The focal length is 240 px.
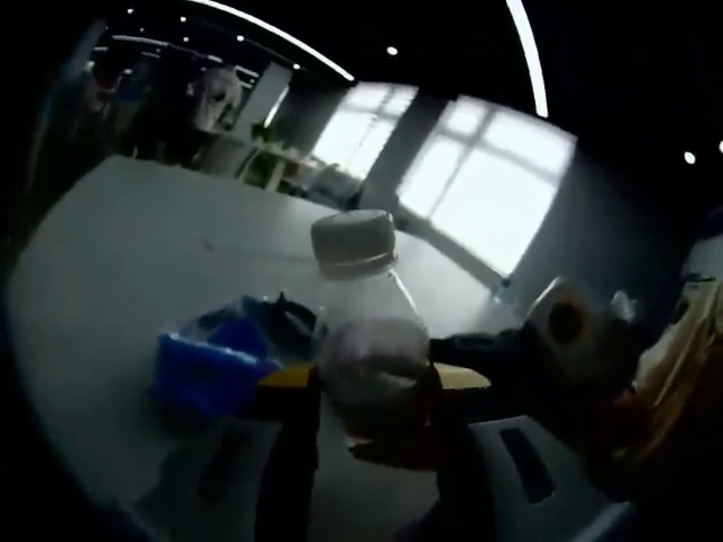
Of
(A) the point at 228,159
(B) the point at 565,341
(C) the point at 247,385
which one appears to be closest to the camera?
(B) the point at 565,341

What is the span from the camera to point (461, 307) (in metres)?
0.94

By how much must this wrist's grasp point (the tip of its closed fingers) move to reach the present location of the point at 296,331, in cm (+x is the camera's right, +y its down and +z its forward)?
(-10.4, 4.3, 19.9)

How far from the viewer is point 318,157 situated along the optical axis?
13.364 ft

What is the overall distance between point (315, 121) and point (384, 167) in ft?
7.87

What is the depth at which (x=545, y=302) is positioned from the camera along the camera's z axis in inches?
5.02

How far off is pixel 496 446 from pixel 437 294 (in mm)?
921

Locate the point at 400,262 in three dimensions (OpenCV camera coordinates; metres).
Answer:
(0.130, -0.016, 1.057)

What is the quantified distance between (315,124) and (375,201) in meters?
3.76

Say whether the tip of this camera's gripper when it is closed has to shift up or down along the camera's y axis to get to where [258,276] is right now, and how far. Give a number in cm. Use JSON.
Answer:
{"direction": "up", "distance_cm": 3.1}

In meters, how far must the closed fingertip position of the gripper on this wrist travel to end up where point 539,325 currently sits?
0.12

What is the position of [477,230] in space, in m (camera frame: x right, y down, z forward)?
(1.112, -0.367, 2.322)

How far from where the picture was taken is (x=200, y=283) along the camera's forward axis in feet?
1.04

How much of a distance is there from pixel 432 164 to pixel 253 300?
9.416ft

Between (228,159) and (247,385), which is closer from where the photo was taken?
(247,385)

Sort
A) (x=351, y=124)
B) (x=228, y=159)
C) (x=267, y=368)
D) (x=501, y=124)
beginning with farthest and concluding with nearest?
(x=351, y=124) > (x=501, y=124) > (x=228, y=159) > (x=267, y=368)

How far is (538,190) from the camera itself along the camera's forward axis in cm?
190.1

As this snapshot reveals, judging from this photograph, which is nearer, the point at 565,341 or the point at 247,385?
the point at 565,341

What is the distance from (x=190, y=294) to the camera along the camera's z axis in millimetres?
286

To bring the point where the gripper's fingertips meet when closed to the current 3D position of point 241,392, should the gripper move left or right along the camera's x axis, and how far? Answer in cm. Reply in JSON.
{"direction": "left", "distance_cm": 12.4}

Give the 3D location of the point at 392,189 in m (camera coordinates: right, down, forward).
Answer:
(0.284, -1.016, 3.053)

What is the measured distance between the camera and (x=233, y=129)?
4012 mm

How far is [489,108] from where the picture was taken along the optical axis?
7.271 feet

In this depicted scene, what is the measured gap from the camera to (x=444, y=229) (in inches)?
100.90

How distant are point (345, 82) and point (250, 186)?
15.055ft

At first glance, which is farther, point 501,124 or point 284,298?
point 501,124

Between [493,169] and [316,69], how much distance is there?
4412mm
